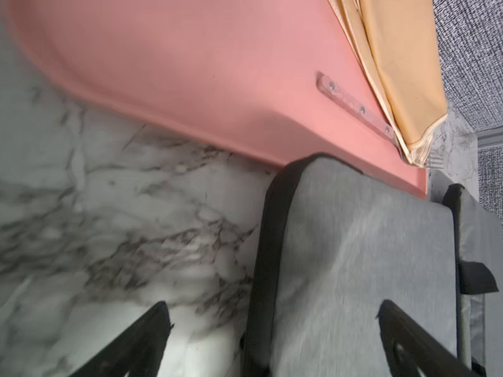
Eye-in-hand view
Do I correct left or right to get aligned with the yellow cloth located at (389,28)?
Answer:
I'd say right.
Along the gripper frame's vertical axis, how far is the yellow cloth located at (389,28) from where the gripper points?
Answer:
It's 131 mm up in the gripper's frame.
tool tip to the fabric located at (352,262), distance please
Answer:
63 mm away.
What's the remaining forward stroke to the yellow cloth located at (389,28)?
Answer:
Approx. 212 mm.
